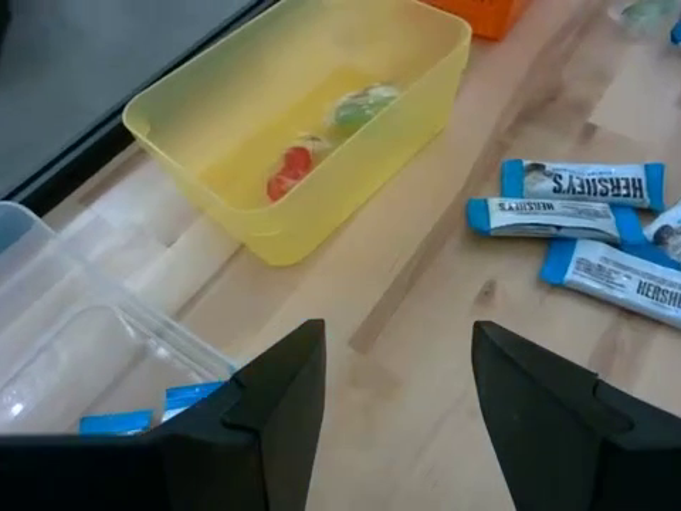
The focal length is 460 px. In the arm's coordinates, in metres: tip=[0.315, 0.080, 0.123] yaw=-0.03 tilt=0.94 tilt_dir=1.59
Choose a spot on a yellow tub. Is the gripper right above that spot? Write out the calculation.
Yellow tub: pixel (220, 115)
Spot straight below the gripper: (398, 450)
Offset right in the picture: about -0.111 m
Offset up in the picture: about 0.211 m
Picture right, in the arm's axes = (cos(yaw), sin(yaw)) = (cos(-0.03), sin(-0.03)) = (1.000, -0.030)
Picture up, in the arm's axes = (-sin(yaw), cos(yaw)) = (0.030, 1.000)
Move = offset right * picture right + offset up * picture up = -0.111 * (1.000, -0.030) + 0.211 * (0.030, 1.000) = (-0.105, 0.214) m
Target = tip + move = (0.315, 0.080) + (-0.105, 0.214) = (0.210, 0.294) m
Distance to move = sqrt((-0.105)^2 + 0.214^2) = 0.238 m
Lined up (within 0.02 m)? 0.238 >= 0.02, so no
